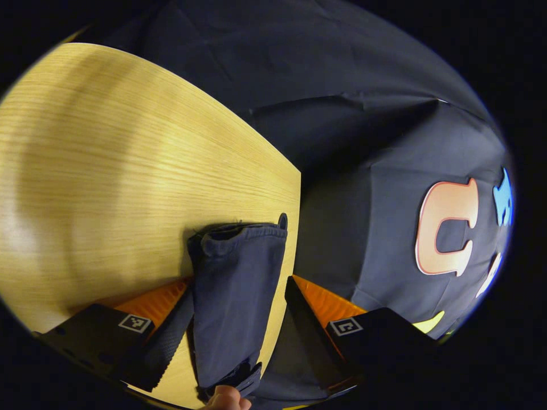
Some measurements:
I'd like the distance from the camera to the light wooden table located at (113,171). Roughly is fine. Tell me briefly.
Measured from the camera, the light wooden table located at (113,171) is 8cm away.
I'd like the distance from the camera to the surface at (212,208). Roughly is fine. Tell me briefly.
Measured from the camera, the surface at (212,208) is 18cm away.
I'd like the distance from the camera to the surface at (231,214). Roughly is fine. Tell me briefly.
Measured from the camera, the surface at (231,214) is 21cm away.
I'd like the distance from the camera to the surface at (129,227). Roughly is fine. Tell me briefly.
Measured from the camera, the surface at (129,227) is 9cm away.
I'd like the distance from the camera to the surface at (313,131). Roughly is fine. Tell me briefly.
Measured from the camera, the surface at (313,131) is 48cm away.
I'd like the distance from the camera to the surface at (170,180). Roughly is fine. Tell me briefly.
Measured from the camera, the surface at (170,180) is 12cm away.
